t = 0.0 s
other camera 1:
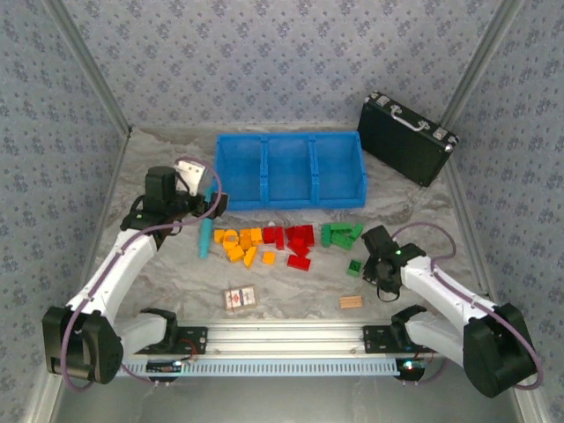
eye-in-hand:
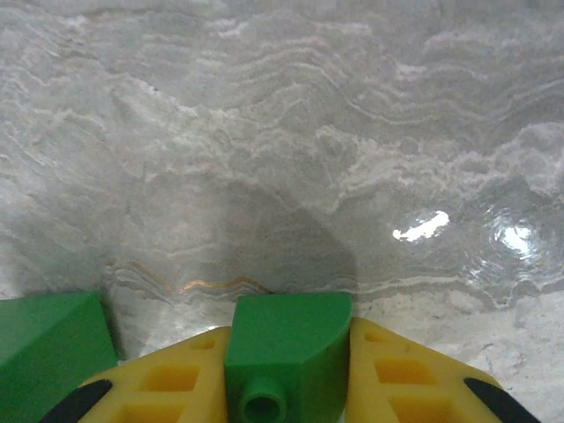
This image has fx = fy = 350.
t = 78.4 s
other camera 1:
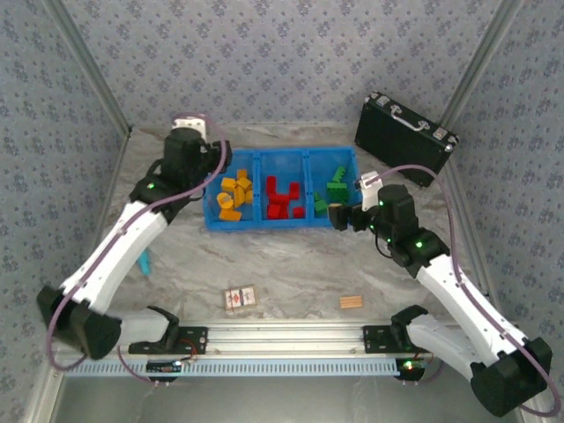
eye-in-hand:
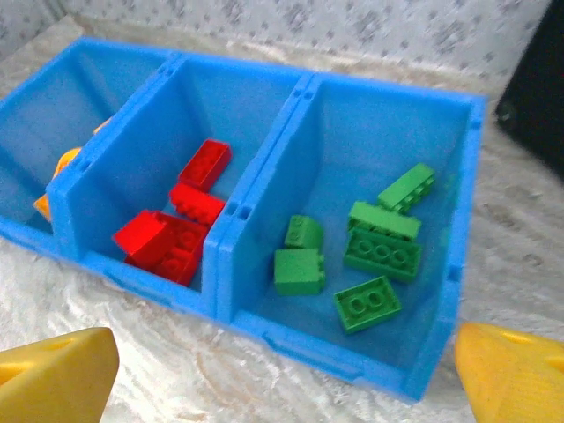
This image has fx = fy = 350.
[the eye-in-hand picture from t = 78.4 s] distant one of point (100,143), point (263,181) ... point (100,143)
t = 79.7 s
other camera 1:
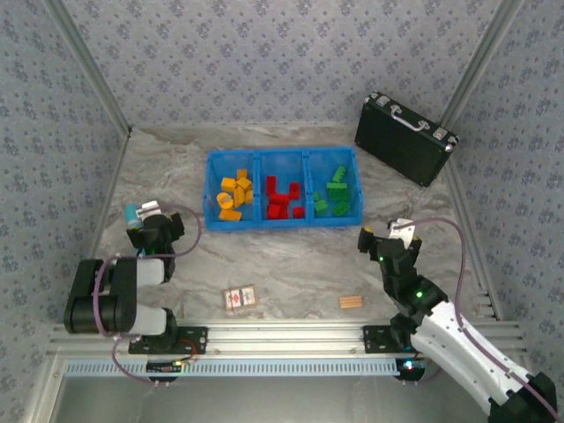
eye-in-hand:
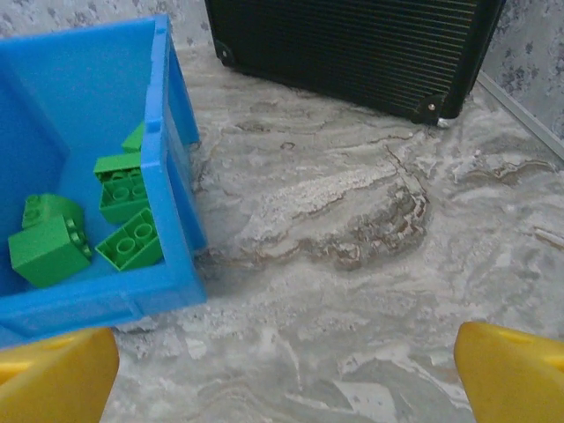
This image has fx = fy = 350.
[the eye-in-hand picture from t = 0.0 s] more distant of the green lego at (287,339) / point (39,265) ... point (39,265)
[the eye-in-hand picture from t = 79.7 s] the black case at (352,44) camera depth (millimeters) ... 326
